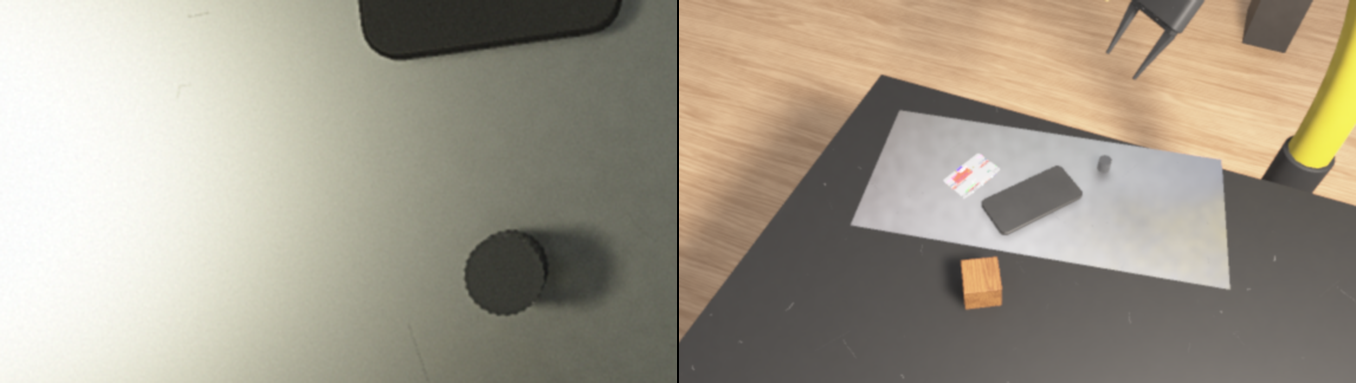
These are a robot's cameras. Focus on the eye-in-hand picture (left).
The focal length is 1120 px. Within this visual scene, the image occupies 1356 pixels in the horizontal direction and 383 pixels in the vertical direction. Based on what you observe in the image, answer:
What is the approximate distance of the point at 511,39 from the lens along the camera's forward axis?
0.32 meters

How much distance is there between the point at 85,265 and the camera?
0.36 m

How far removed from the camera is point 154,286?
1.172 ft

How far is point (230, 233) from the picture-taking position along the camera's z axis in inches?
13.81

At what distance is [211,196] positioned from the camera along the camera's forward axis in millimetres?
352

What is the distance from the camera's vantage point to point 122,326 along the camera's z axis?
36.0 cm

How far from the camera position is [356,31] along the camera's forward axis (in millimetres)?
339

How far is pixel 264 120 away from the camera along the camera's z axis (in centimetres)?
34.7
